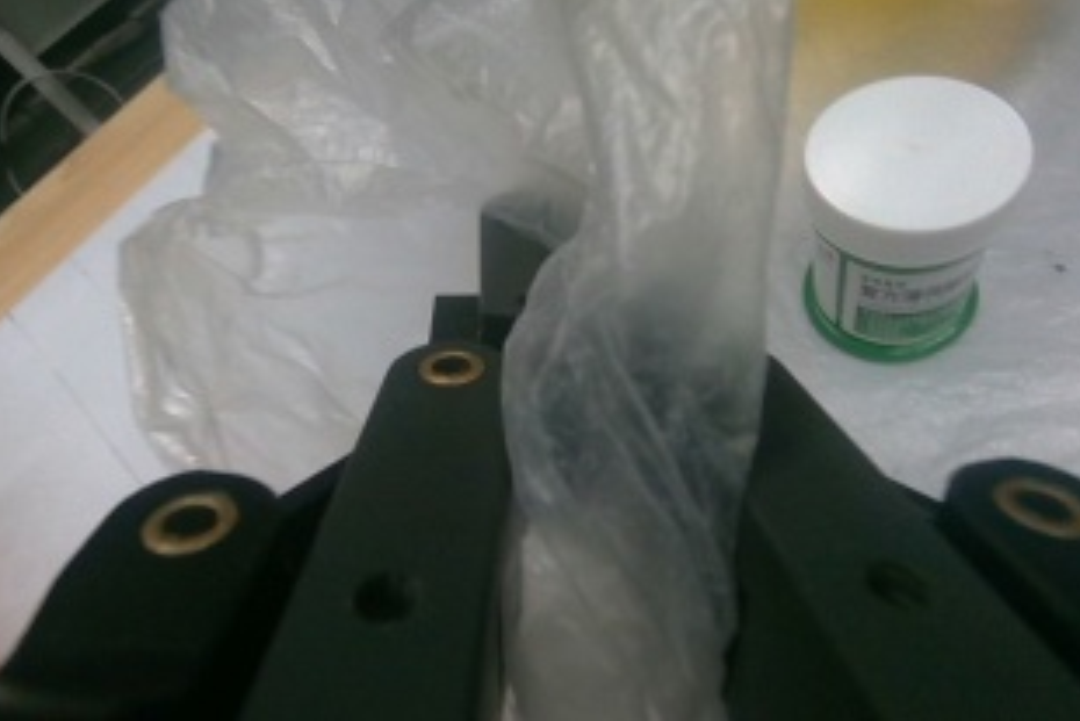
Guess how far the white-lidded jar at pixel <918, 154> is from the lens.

5.7 inches

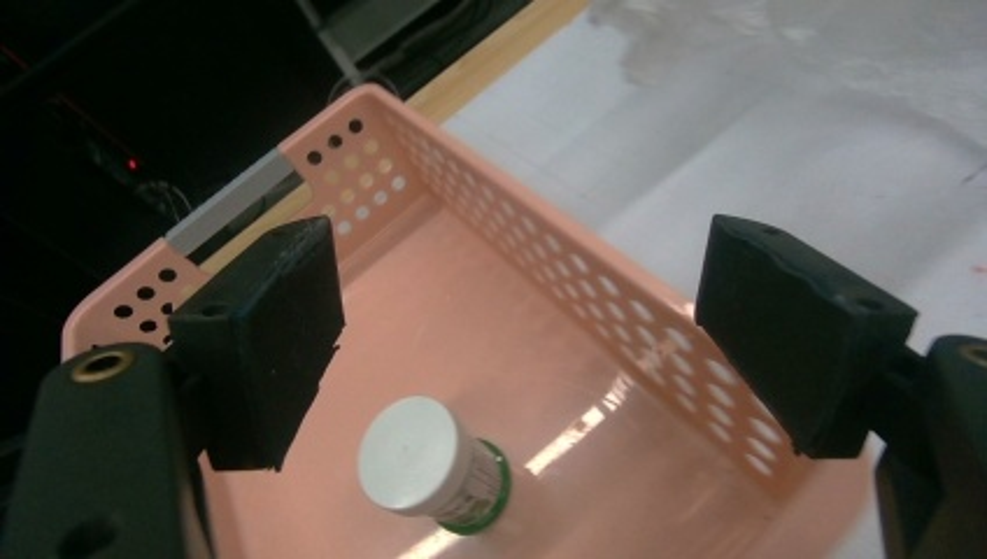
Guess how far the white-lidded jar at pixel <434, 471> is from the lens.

6.7 inches

